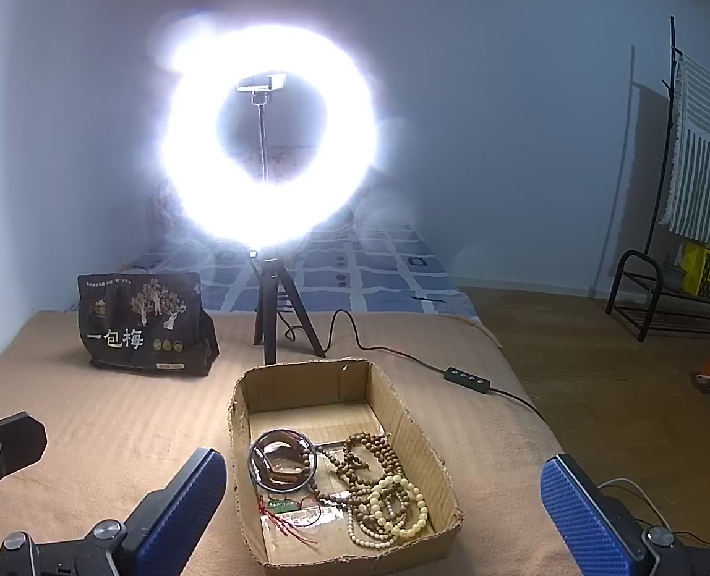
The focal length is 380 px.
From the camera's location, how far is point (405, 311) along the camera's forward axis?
0.767m

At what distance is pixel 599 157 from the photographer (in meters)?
1.645

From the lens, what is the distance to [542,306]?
5.687 ft

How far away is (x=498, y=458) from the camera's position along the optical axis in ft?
1.274

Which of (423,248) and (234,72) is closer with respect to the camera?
(234,72)

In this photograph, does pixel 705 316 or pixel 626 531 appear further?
pixel 705 316

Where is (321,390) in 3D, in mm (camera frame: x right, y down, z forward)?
(-43, 128, 468)

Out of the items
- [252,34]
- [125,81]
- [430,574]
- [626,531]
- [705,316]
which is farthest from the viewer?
[705,316]

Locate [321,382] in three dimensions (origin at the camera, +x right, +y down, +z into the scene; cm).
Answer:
(-4.3, 11.7, 46.5)

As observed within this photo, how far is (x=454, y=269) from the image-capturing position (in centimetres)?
187.3

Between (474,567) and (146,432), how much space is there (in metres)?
0.404

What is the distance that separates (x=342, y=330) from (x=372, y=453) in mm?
313

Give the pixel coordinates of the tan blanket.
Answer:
(130, 436)

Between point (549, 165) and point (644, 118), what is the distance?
75.5cm

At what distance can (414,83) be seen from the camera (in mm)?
1514

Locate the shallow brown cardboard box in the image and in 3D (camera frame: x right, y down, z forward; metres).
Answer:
(420, 436), at (0.064, 0.144, 0.347)

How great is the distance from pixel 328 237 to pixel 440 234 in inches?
27.42

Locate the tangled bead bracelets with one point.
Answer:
(377, 486)

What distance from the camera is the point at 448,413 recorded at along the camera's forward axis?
0.471 metres

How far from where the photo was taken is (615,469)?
0.740m
